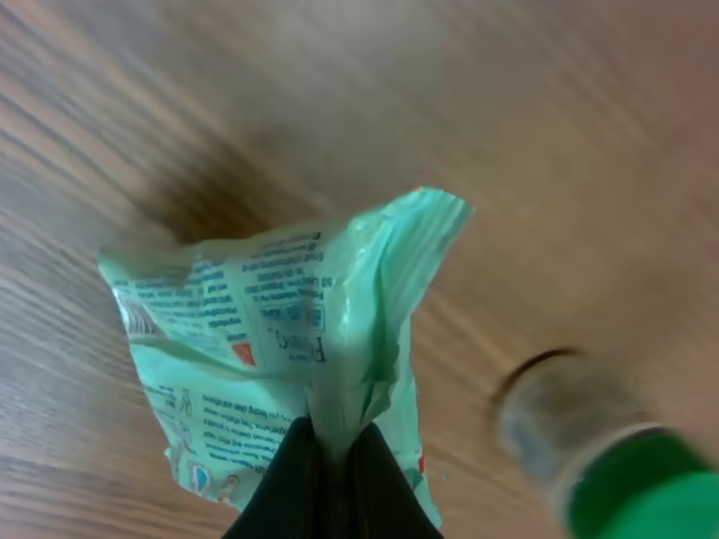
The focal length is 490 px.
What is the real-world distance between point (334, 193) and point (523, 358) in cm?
13.8

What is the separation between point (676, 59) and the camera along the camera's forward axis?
0.209m

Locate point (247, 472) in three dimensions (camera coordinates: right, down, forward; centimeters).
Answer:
(-2.8, 5.2, 12.2)

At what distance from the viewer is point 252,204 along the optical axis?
0.188 metres

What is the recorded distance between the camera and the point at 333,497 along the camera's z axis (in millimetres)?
80

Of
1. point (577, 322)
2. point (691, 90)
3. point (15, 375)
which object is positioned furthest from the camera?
point (577, 322)

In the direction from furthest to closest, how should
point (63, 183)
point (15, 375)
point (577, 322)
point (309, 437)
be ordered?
point (577, 322)
point (15, 375)
point (63, 183)
point (309, 437)

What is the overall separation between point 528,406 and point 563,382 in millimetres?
21

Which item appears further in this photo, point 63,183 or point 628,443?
point 628,443

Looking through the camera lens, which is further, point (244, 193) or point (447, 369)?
point (447, 369)

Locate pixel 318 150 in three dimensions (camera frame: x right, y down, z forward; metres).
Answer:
(-0.016, -0.046, 0.186)

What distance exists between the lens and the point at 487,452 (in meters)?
0.281

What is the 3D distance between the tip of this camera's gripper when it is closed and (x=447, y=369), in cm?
16.0

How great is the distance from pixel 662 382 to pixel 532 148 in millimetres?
181

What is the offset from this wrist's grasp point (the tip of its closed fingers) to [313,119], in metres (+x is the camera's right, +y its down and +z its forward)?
(-0.014, -0.091, 0.086)

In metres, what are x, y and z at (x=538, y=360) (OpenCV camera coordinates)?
(0.095, 0.048, 0.260)

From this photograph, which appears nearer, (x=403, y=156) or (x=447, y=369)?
(x=403, y=156)

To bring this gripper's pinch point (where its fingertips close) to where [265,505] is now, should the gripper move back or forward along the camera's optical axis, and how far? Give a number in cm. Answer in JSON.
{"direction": "back", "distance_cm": 3.3}

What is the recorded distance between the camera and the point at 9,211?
0.548 feet

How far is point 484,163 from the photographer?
20.6 centimetres

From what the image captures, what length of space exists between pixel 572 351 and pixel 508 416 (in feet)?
0.168

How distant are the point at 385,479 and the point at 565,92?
187mm

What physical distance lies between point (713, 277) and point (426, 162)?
0.606ft

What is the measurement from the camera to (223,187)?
183mm

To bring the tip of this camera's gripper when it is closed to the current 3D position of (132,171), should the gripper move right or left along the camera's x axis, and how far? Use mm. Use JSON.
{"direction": "left", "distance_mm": 79}

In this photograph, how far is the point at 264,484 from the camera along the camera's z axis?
0.220 feet

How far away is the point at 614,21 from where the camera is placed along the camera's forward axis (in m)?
0.195
